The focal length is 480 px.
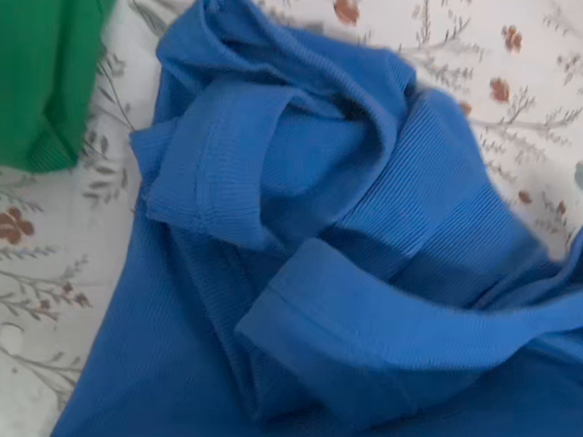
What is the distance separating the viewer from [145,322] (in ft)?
0.615

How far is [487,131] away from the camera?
0.289 metres

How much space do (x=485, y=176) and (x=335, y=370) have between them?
0.374 ft

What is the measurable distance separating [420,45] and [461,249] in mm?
129

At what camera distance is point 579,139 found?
312 mm

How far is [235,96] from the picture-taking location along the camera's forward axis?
0.636ft

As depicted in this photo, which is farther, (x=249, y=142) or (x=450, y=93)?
(x=450, y=93)

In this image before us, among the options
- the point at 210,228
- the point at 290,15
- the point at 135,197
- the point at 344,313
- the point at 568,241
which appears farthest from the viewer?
the point at 568,241

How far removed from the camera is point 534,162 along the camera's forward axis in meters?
0.295

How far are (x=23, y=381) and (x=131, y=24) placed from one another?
15.6 cm

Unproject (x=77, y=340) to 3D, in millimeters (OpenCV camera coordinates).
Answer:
(-86, 46, 188)

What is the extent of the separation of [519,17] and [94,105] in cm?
27.0

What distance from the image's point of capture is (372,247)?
0.679 feet

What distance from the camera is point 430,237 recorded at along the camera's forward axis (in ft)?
0.697

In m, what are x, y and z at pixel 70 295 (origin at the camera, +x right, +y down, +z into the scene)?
(-0.090, 0.030, 0.192)

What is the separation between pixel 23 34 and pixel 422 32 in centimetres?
21.1

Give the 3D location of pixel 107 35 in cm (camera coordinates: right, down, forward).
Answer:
(-8.5, -7.8, 22.9)

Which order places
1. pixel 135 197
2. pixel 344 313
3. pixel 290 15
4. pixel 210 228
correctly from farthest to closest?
pixel 290 15
pixel 135 197
pixel 210 228
pixel 344 313

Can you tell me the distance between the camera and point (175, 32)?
0.682 feet

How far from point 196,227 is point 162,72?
0.076 m

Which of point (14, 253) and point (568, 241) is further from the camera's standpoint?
point (568, 241)

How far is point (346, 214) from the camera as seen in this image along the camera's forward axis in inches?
7.88

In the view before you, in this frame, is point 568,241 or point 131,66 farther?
point 568,241
